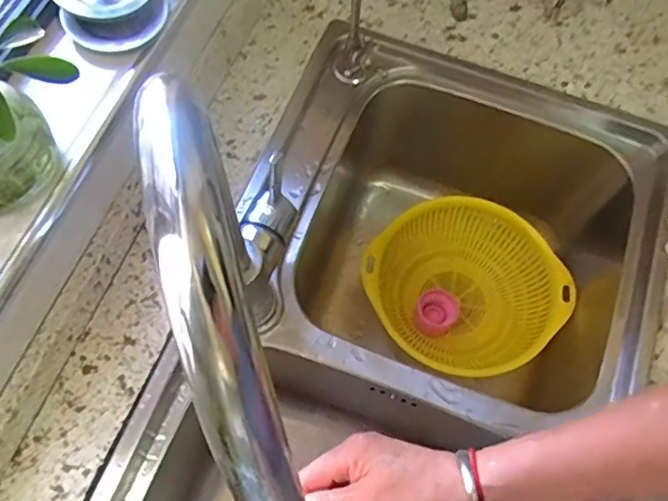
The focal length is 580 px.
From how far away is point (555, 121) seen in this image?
620mm

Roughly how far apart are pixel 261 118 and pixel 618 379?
1.375ft

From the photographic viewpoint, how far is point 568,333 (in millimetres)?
622

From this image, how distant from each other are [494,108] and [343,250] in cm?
25.8

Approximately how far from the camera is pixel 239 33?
0.606 metres

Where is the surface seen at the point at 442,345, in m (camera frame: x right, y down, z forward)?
(0.132, 0.115, 0.698)

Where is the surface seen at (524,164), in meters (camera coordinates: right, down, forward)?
(0.225, -0.102, 0.682)

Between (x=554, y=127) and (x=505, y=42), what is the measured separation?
110mm

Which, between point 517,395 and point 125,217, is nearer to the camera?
point 125,217

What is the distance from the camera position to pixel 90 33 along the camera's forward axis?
18.74 inches

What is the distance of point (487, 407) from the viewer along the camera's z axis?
19.68 inches

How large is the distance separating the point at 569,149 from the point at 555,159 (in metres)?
0.023

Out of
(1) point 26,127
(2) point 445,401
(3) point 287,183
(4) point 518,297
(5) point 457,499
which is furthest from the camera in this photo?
(4) point 518,297

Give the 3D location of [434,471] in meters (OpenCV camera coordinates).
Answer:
(0.062, 0.137, 0.357)

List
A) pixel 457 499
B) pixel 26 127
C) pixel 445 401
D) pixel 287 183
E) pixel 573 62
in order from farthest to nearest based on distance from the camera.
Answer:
1. pixel 573 62
2. pixel 287 183
3. pixel 445 401
4. pixel 26 127
5. pixel 457 499

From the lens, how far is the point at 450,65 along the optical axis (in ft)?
2.055

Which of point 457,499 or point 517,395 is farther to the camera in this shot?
point 517,395

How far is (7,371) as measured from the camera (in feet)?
1.430

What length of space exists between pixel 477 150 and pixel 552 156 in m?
0.088

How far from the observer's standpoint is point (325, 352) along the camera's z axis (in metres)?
0.511

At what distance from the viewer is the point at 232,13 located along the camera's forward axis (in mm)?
586

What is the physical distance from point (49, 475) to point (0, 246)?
0.187 metres

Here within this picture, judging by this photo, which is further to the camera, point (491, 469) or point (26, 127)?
point (26, 127)
